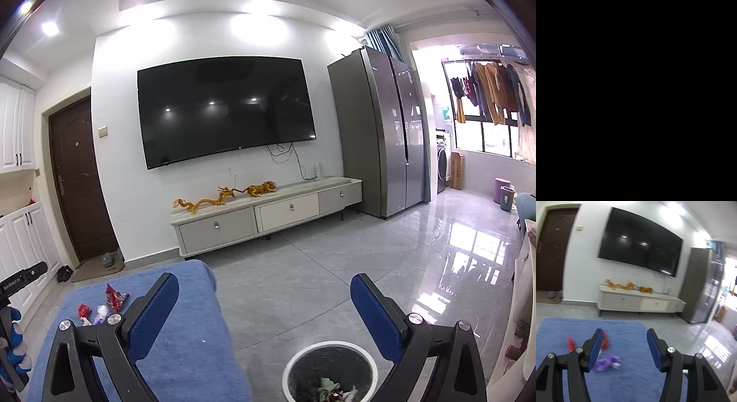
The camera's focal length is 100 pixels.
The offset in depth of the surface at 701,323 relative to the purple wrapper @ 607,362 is two thousand eighty-seven millimetres.
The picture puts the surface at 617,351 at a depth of three hundred sixty-five millimetres.
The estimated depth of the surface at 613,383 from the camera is two hundred twenty-seven millimetres.
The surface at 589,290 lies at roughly one thousand four hundred eighty-one millimetres from the camera.
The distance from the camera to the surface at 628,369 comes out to two hundred ninety-seven millimetres.
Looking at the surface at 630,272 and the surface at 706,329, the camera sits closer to the surface at 630,272.
